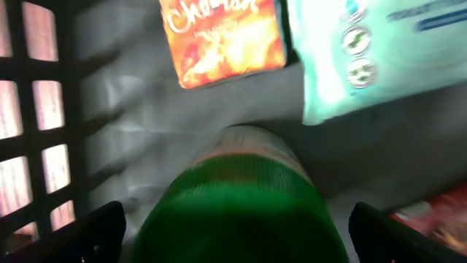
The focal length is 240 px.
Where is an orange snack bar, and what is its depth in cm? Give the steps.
Position in the image: (222, 32)
Opposite edges: (170, 45), (279, 24)
Size in pixels = √((279 - 170)² + (45 - 24)²) = 111 px
Actual size ≈ 5.1 cm
Depth = focal length × actual size / size in pixels = 240 × 5.1 / 111 = 11.0 cm
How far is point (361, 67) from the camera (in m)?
0.114
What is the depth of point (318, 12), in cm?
11.2
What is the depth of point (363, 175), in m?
0.145
